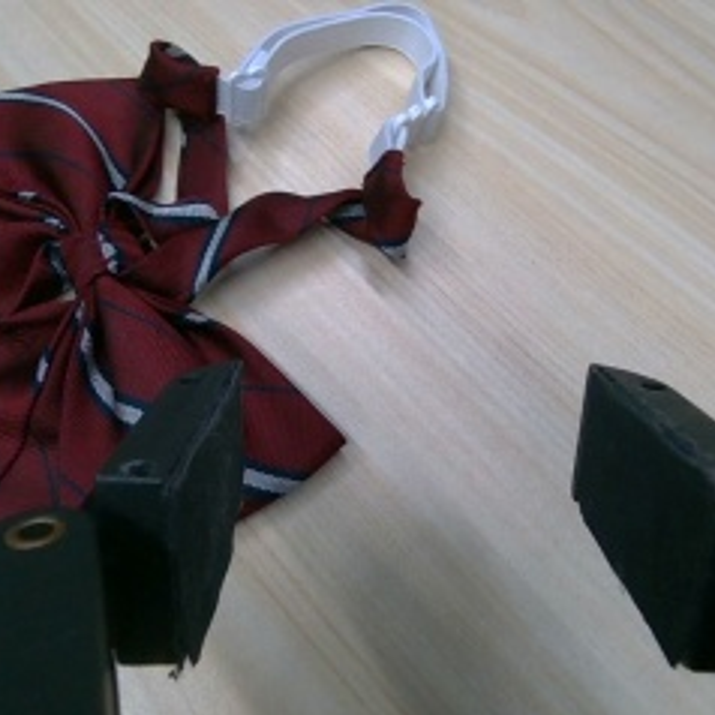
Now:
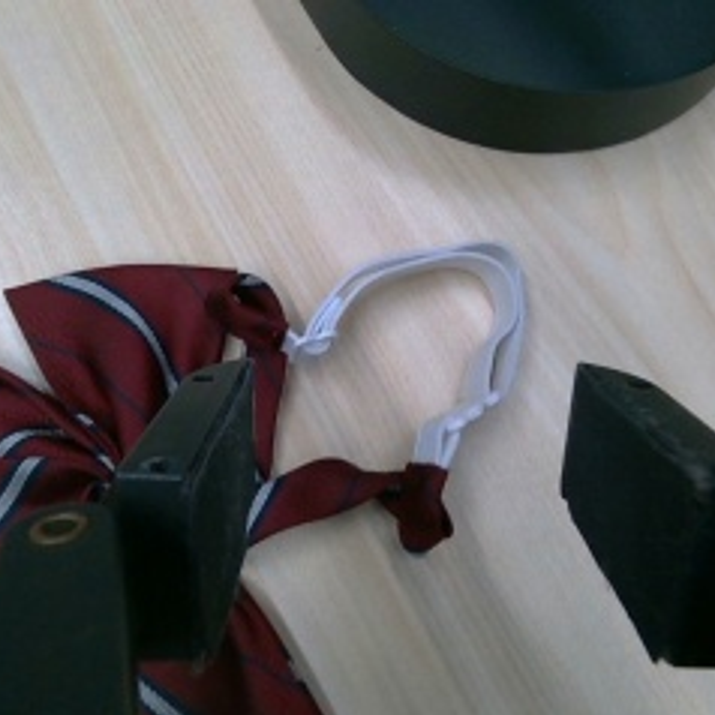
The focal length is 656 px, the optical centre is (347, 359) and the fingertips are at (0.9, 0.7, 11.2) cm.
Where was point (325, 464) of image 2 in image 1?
[280, 193]
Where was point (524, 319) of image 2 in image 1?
[445, 56]
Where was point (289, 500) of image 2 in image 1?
[249, 223]
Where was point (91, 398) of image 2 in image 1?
[32, 181]
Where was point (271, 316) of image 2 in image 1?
[201, 67]
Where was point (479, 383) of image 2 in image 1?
[414, 97]
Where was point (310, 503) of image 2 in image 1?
[270, 224]
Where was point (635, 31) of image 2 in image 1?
out of view
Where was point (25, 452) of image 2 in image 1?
out of view
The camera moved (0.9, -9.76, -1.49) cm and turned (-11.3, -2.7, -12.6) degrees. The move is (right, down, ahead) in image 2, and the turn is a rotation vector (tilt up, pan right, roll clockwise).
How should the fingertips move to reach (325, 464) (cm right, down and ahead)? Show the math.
Same point in image 1: (280, 193)
Lens distortion: small
With the camera's turn undone = (280, 193) rotated by (11.3, 2.7, 12.6) degrees = (363, 39)
Parallax in y = 39 - 464 = -425 px
Pixels from centre = 39 - 359 = -320 px
Depth = (focal length * move down - pixels from centre * move ahead) / parallax = (656 * (-9.76) - (-320) * (-1.49)) / (-425) = (-6402.56 - 476.8) / (-425) = -6879.36 / (-425) = 16.2 cm
Right of the camera = (x - centre x) * depth / focal length = (325 - 347) * 16.2 / 656 = -0.5 cm
Down from the camera = (y - centre y) * depth / focal length = (464 - 359) * 16.2 / 656 = 2.6 cm
From the fingertips = (right, down, depth) - fingertips = (-0.5, 2.6, 16.2) - (0.9, 0.7, 11.2) = (-1.4, 1.9, 5.0) cm
Between the fingers? no
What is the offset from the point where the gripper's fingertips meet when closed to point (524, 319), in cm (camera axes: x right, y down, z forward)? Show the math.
Same point in image 1: (445, 56)
Lens distortion: small
With the camera's turn undone = (445, 56) rotated by (11.3, 2.7, 12.6) degrees = (578, -85)
Parallax in y = -85 - 319 = -404 px
Pixels from centre = -85 - 359 = -444 px
Depth = (focal length * move down - pixels from centre * move ahead) / parallax = (656 * (-9.76) - (-444) * (-1.49)) / (-404) = (-6402.56 - 661.56) / (-404) = -7064.12 / (-404) = 17.5 cm
Right of the camera = (x - centre x) * depth / focal length = (524 - 347) * 17.5 / 656 = 4.7 cm
Down from the camera = (y - centre y) * depth / focal length = (319 - 359) * 17.5 / 656 = -1.1 cm
From the fingertips = (right, down, depth) - fingertips = (4.7, -1.1, 17.5) - (0.9, 0.7, 11.2) = (3.8, -1.8, 6.3) cm
Between the fingers? no
